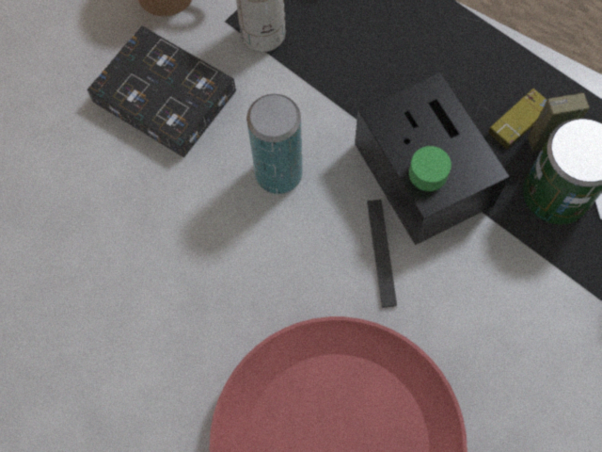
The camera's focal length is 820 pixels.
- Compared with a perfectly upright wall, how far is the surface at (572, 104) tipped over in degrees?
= 90
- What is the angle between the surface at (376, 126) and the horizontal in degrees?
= 0
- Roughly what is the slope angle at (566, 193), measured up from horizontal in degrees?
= 90
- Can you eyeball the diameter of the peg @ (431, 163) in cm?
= 3.9
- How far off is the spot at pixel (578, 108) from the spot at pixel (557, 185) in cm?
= 9.2
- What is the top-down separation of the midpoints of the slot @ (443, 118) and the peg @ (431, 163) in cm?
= 6.6
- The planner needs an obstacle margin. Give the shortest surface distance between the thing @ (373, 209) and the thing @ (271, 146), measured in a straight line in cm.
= 7.7
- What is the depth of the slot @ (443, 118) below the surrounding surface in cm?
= 1.6
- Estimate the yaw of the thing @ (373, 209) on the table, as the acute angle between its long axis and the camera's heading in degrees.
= 4
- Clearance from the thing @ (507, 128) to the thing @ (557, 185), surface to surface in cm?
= 3.6
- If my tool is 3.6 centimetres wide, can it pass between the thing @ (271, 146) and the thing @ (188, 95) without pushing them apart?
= yes
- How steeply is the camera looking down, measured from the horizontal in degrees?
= 69
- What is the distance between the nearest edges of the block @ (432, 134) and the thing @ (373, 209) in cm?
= 0.7
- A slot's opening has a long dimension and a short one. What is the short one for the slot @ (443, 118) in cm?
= 1.1
